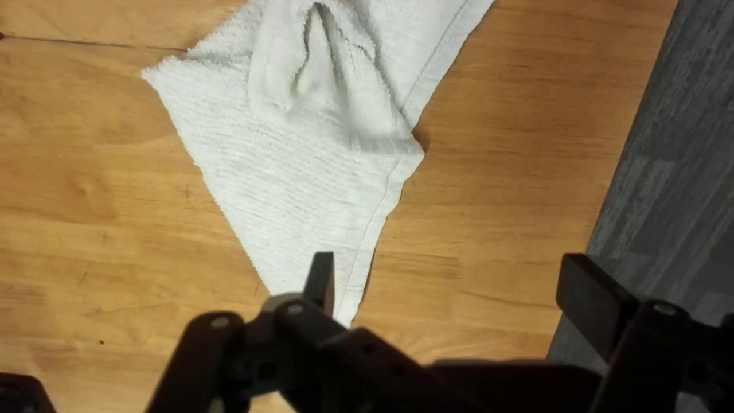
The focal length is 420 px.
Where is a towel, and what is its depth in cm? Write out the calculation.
Position in the image: (294, 95)
Edge pixels: (174, 56), (419, 163)
Apparent size = √((419 − 174)² + (163 − 56)²) = 267 px
Physical size ≈ 17.2 cm
Distance = focal length × physical size ÷ apparent size = 420 × 17.2 ÷ 267 = 27.1 cm
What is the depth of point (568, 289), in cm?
15.3
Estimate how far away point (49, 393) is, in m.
0.49
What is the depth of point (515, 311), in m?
0.38
